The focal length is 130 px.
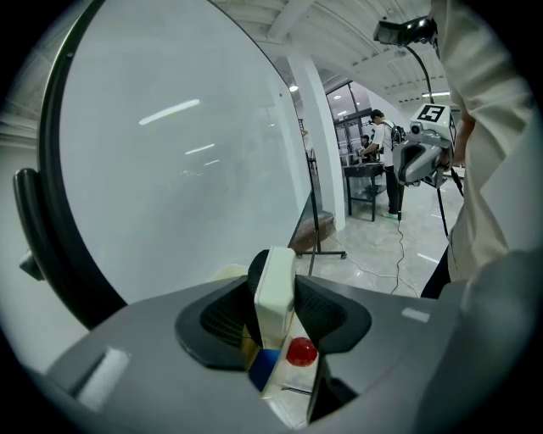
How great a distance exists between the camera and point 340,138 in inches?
226.09

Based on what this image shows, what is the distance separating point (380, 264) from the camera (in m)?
1.025

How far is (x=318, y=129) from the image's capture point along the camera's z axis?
1345 mm

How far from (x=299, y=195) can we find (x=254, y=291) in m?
0.601

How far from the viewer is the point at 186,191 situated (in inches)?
5.27

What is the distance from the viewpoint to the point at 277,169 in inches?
15.56

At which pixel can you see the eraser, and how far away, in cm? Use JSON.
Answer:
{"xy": [276, 288], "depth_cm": 8.2}

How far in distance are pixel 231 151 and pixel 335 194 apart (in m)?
1.656

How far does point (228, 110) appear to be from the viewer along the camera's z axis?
20.0 centimetres

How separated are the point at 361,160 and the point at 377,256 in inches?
64.15

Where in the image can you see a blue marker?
(263, 366)

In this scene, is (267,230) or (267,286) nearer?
(267,286)

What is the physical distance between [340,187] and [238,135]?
170.2 centimetres

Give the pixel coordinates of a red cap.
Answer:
[301,351]

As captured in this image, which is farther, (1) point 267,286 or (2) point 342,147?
(2) point 342,147

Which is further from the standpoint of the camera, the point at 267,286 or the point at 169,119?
the point at 169,119

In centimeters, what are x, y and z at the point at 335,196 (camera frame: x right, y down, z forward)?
(86.0, -25.6, 157.7)

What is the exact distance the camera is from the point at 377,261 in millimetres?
1071

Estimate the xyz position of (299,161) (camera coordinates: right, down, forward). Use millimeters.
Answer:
(169, -321, 714)

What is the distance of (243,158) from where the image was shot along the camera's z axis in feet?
0.795
